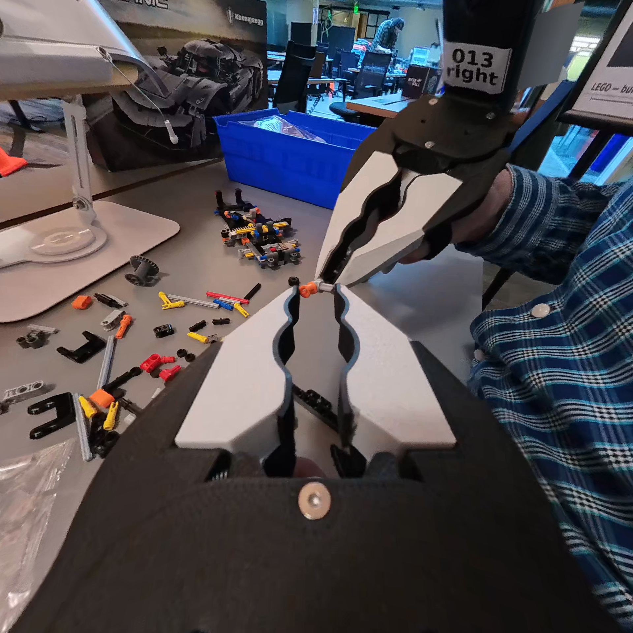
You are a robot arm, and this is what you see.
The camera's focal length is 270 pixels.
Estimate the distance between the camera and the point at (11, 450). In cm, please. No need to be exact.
17

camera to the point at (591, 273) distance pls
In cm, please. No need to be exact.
16

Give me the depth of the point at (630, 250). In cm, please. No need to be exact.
15

